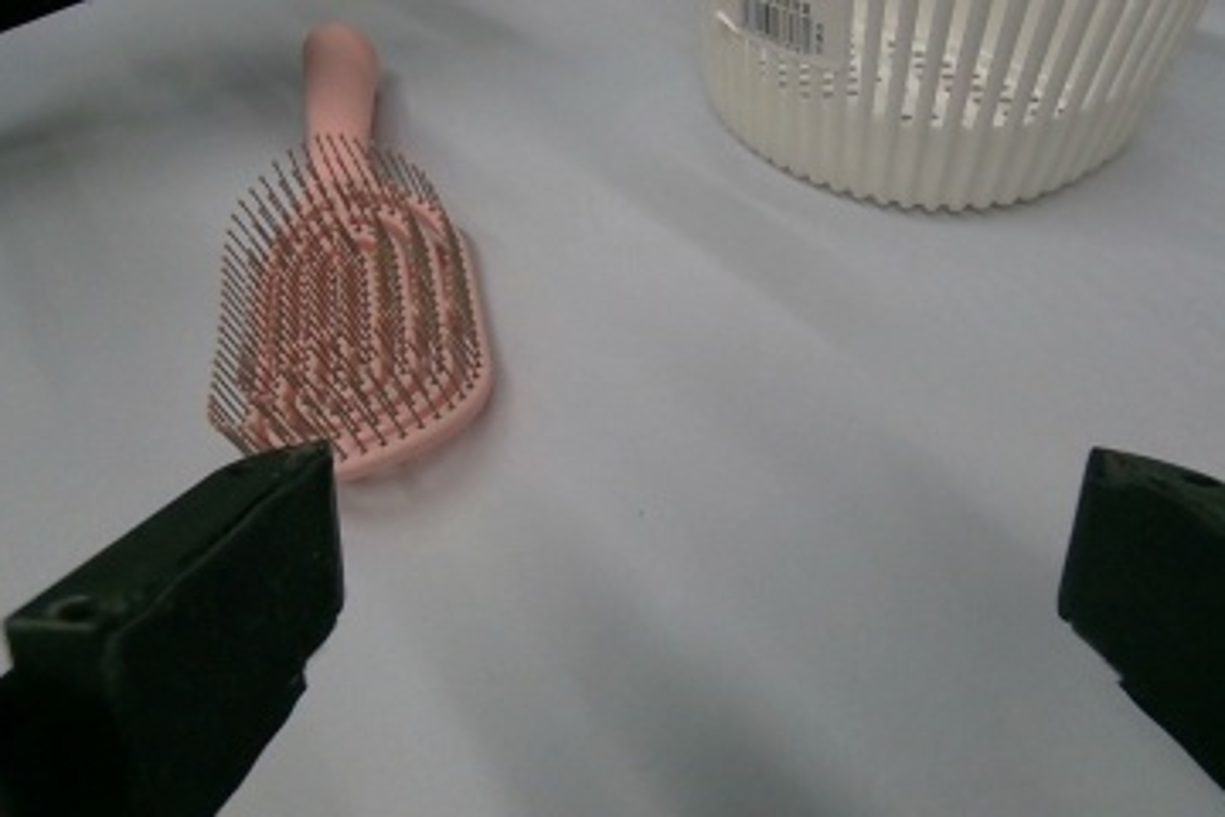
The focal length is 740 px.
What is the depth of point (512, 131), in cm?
28.5
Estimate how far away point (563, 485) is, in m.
0.186
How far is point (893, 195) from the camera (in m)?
0.223
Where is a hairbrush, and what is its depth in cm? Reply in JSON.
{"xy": [352, 352], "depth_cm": 20.8}
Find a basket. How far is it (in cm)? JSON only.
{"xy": [930, 103], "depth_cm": 19.4}
